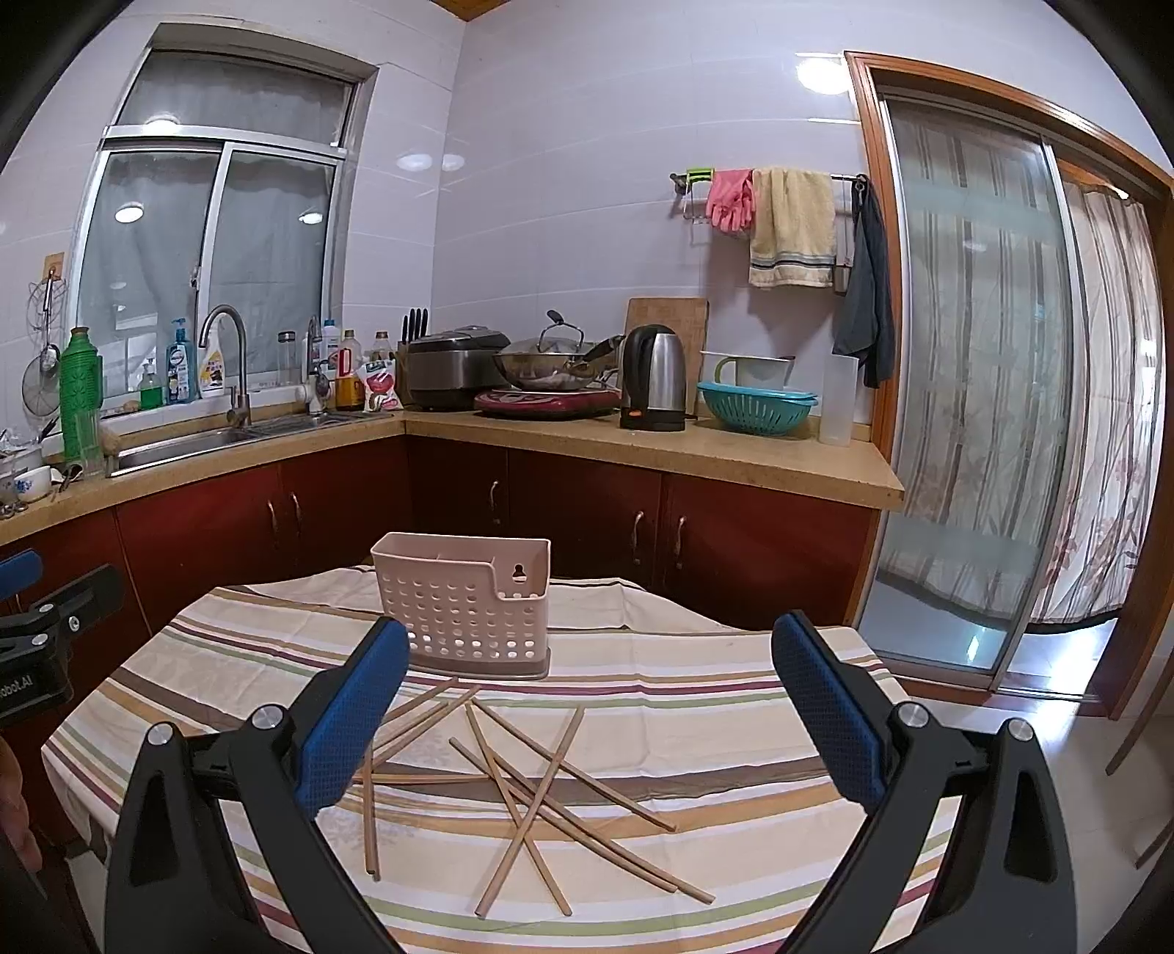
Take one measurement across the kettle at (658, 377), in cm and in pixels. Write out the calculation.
True span ≈ 14.0 cm
Endpoints: (620, 378), (685, 377)
Span in the image = √((685 - 620)² + (378 - 377)²) = 65 px
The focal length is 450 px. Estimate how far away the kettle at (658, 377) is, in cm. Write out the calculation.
Distance = focal length × true span / span in the image = 450 × 14.0 / 65 = 96.9 cm
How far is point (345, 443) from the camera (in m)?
0.94
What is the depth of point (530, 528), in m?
0.96
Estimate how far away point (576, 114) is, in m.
1.20
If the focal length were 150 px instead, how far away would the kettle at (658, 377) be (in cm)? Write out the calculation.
Distance = focal length × true span / span in the image = 150 × 14.0 / 65 = 32.3 cm
